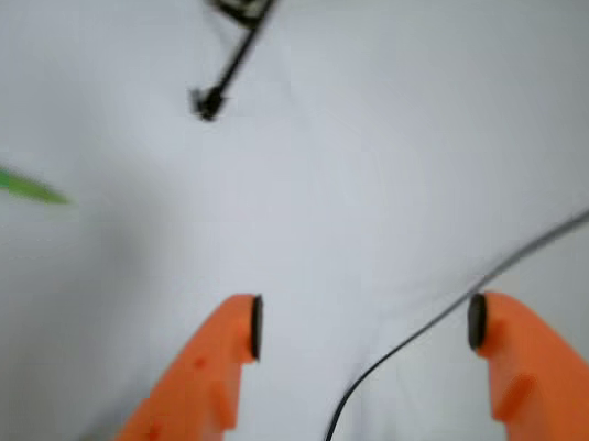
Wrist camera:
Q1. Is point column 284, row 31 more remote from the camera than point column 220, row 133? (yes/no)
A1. yes

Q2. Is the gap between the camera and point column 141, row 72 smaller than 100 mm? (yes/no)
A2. no

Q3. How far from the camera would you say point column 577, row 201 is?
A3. 442 mm

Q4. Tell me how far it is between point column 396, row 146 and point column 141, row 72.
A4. 321 mm

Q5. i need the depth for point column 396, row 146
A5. 465 mm

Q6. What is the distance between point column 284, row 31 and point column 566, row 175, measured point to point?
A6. 362 mm

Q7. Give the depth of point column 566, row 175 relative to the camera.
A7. 427 mm

